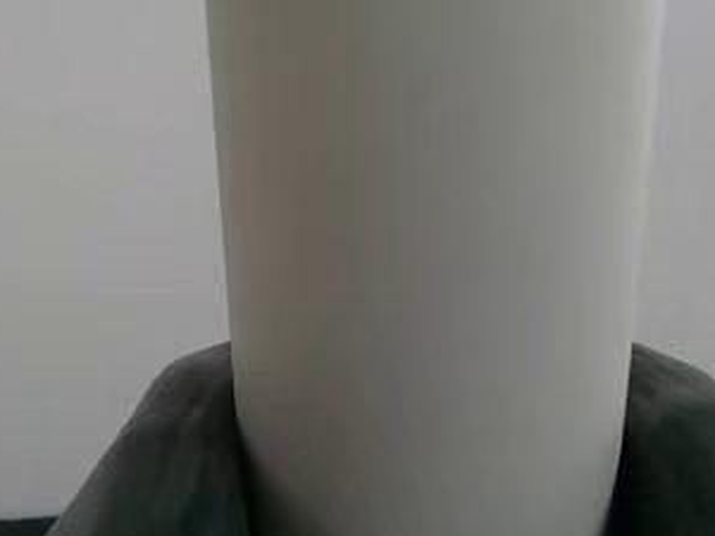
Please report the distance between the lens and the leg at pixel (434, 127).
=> Looks like 63 millimetres.
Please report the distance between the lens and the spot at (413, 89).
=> Looks like 63 millimetres.
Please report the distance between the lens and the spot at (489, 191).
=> Looks like 64 millimetres.
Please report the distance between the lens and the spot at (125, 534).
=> Looks like 61 millimetres.
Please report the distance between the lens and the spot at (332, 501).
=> Looks like 70 millimetres.
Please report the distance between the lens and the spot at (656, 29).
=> Looks like 70 millimetres.
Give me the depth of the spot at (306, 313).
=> It's about 68 millimetres away.
